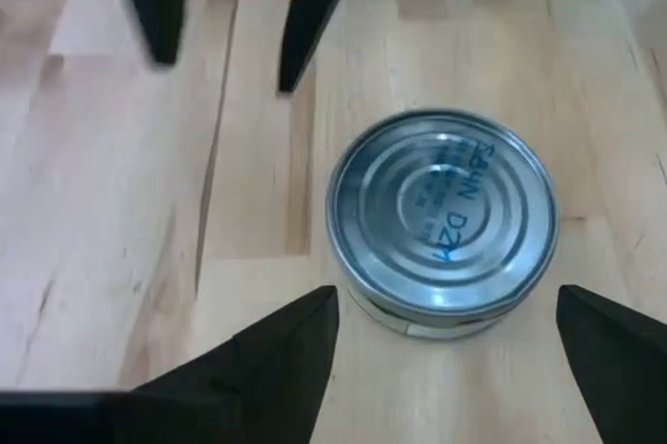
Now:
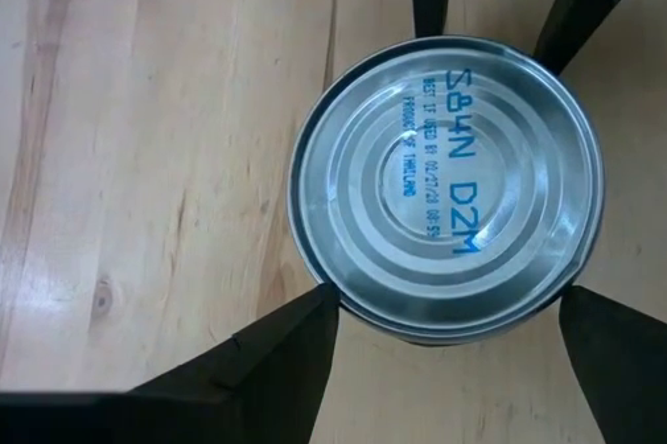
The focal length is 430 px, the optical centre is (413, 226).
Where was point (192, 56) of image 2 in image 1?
[80, 152]
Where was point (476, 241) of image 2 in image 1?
moved
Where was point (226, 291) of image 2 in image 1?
[86, 368]
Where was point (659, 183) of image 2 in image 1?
hidden
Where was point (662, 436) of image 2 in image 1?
on the gripper
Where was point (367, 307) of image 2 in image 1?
moved
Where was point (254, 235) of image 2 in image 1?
[123, 314]
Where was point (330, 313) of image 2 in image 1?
on the gripper
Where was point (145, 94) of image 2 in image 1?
[25, 183]
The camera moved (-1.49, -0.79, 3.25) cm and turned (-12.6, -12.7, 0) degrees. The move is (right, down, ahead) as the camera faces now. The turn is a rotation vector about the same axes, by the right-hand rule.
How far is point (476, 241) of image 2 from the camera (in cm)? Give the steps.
In image 1: it moved, so can't triangulate
Estimated depth: about 9.3 cm
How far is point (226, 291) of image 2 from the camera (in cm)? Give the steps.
In image 1: (86, 368)
Lens distortion: small
With the camera's turn undone = (86, 368) rotated by (12.6, 12.7, 0) degrees = (226, 258)
Shift in y = 258 - 291 = -33 px
Pixels from centre = 258 - 226 = 32 px
Depth = (focal length * move down - pixels from centre * move ahead) / shift = (430 * (-0.79) - 32 * 3.25) / (-33) = (-339.7 - 104) / (-33) = -443.7 / (-33) = 13.4 cm
